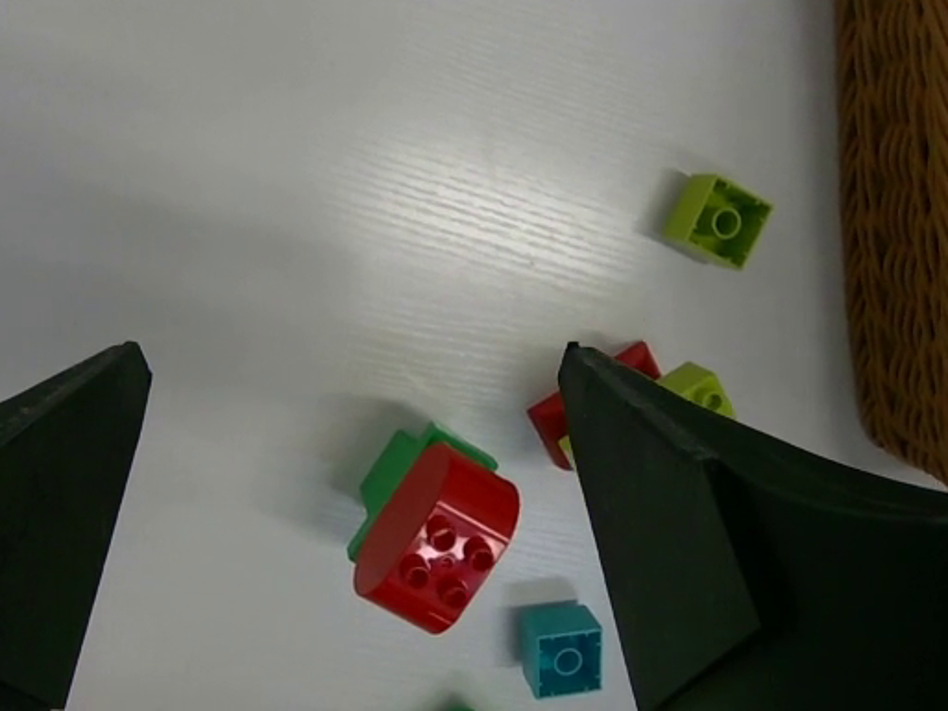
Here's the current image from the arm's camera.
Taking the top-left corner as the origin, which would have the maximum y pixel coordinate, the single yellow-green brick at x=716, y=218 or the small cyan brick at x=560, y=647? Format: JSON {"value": "the small cyan brick"}
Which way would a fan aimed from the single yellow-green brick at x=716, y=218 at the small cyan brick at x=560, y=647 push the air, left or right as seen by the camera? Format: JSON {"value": "left"}
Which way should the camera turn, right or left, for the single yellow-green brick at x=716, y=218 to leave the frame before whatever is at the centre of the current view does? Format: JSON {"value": "left"}
